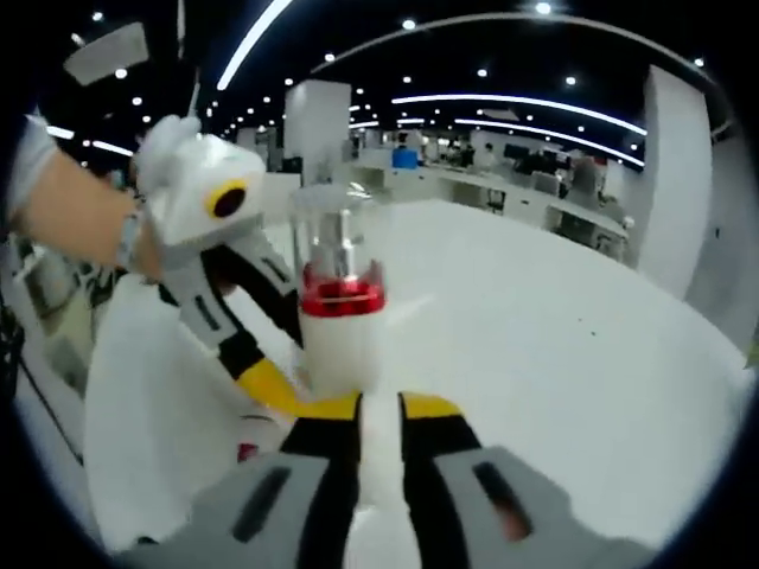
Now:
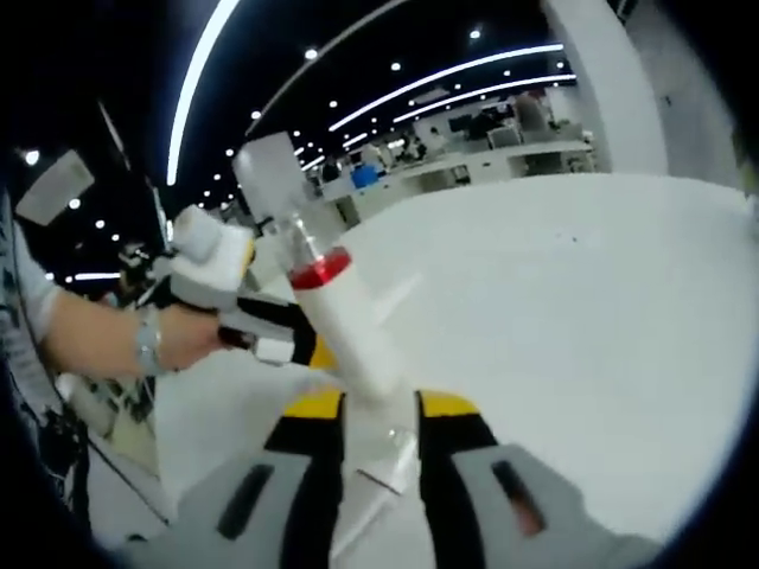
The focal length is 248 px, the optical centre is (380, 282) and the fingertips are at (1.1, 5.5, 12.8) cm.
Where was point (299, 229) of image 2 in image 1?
[341, 222]
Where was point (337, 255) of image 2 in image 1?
[373, 275]
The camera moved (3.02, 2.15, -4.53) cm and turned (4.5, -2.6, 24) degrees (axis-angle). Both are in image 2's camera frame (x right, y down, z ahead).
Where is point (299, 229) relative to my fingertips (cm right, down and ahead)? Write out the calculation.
Same point in image 1: (341, 222)
Lens distortion: too large to triangulate
Depth by eye ≈ 14.9 cm
Right of the camera ≈ -5.2 cm
Down from the camera ≈ -3.4 cm
Offset = (right, down, depth) - fingertips = (-5.2, -3.4, 14.9) - (1.1, 5.5, 12.8) = (-6.3, -8.9, 2.1) cm
Is that point where the fingertips would close? no
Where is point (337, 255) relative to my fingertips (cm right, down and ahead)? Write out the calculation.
Same point in image 1: (373, 275)
Lens distortion: small
Corrected for the turn = (373, 275) rotated by (-4.5, 2.6, -24) degrees = (386, 295)
Parallax in x = 386 - 337 = 49 px
Pixels from centre = 386 - 380 = 6 px
Depth = (focal length * move right - pixels from centre * move ahead) / parallax = (248 * 3.02 - 6 * (-4.53)) / 49 = (748.96 - (-27.18)) / 49 = 776.14 / 49 = 15.8 cm
Right of the camera = (x - centre x) * depth / focal length = (337 - 380) * 15.8 / 248 = -2.7 cm
Down from the camera = (y - centre y) * depth / focal length = (255 - 282) * 15.8 / 248 = -1.7 cm
Offset = (right, down, depth) - fingertips = (-2.7, -1.7, 15.8) - (1.1, 5.5, 12.8) = (-3.8, -7.2, 3.0) cm
Is that point where the fingertips would close? no
